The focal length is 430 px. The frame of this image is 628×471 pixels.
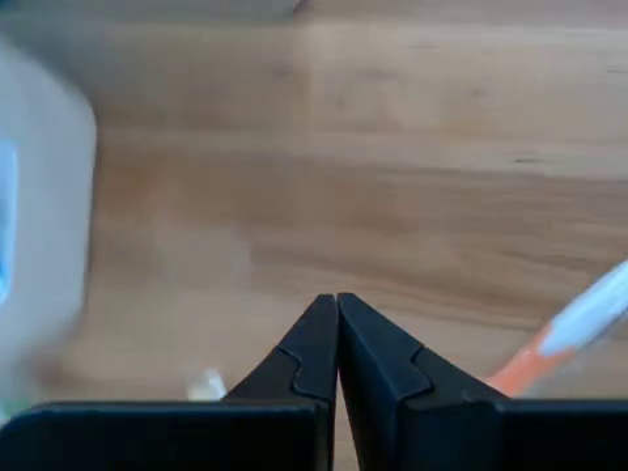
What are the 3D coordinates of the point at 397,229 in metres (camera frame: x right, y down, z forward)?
(0.035, -0.002, 0.180)

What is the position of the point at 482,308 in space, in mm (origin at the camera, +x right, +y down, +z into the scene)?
(69, 30, 176)

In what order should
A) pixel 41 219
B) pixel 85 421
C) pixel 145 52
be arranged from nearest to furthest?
1. pixel 85 421
2. pixel 41 219
3. pixel 145 52

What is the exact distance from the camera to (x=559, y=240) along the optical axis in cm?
17.1

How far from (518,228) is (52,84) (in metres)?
0.194

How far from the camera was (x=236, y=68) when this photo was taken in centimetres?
18.6

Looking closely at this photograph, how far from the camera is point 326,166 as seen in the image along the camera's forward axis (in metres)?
0.183

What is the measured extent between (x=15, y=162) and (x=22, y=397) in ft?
0.399

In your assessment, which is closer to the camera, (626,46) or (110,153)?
(626,46)

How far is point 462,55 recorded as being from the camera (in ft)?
0.569

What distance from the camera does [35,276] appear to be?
16.0 centimetres

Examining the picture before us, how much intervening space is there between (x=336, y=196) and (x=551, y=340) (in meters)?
0.104

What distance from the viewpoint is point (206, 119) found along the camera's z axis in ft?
0.618

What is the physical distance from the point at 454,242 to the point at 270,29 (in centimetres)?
12.1

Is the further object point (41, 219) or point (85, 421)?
point (41, 219)

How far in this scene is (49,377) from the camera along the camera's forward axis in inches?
8.04

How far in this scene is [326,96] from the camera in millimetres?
181
